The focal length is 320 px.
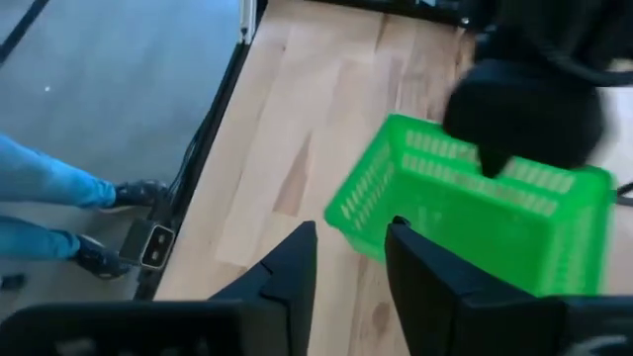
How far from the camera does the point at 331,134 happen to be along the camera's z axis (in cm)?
42.3

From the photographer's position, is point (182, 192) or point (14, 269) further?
point (14, 269)

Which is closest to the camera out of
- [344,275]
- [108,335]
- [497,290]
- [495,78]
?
[108,335]

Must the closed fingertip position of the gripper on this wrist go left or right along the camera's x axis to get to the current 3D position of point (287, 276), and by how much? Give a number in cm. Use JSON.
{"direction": "left", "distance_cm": 1.8}

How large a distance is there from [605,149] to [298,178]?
407mm

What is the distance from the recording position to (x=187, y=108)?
1.329 metres

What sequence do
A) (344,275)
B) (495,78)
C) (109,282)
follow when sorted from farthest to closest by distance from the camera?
(109,282) → (344,275) → (495,78)

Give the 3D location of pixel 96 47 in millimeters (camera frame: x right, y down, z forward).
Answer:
(-1027, -598, 1448)

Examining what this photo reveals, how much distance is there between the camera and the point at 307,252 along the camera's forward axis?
79mm

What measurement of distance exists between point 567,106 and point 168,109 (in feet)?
4.678

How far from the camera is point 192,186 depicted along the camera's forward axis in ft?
1.292

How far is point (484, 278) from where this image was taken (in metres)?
0.067

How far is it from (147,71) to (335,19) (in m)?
1.214

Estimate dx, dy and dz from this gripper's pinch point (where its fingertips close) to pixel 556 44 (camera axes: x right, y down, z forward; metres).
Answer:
(0.108, -0.087, 0.051)

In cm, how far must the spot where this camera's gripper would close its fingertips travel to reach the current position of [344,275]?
26.8

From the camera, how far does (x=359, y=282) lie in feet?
1.176

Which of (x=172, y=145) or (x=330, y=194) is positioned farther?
(x=172, y=145)

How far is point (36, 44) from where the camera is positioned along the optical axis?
57.18 inches

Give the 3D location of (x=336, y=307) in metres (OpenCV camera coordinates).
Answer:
(0.017, 0.140, 0.349)

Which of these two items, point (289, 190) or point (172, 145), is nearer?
point (289, 190)

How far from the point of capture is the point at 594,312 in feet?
0.114

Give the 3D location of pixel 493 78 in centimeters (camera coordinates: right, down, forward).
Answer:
(8.9, -5.2, 16.5)

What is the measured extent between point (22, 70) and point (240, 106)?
158.9 centimetres

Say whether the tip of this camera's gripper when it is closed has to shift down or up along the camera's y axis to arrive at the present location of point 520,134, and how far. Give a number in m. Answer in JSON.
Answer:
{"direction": "up", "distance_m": 0.040}

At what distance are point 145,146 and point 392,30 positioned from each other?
3.692 ft

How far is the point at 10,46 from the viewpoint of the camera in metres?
1.442

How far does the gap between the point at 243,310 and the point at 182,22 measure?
5.807ft
